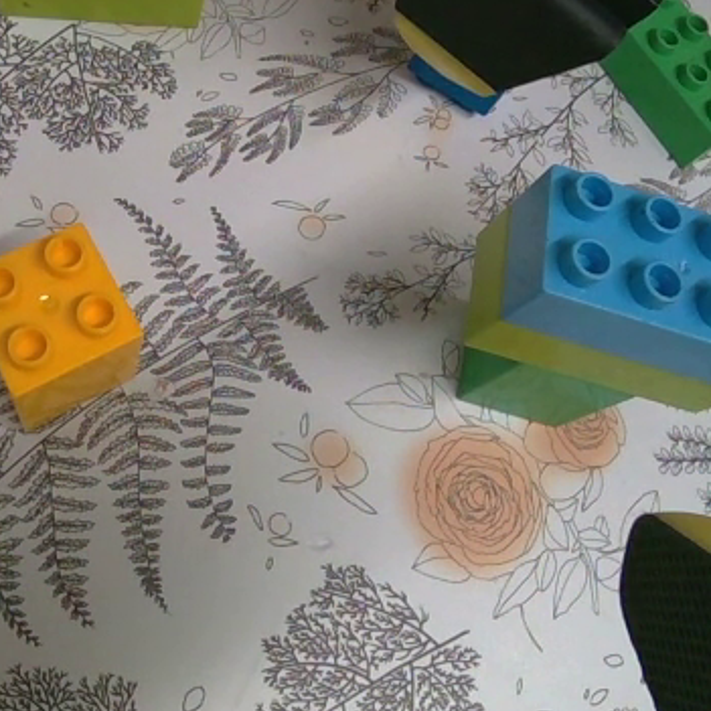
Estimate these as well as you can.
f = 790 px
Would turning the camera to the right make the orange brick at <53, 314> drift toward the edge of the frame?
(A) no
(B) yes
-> B
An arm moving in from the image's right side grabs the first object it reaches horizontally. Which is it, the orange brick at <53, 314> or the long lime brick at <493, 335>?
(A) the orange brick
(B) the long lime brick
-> B
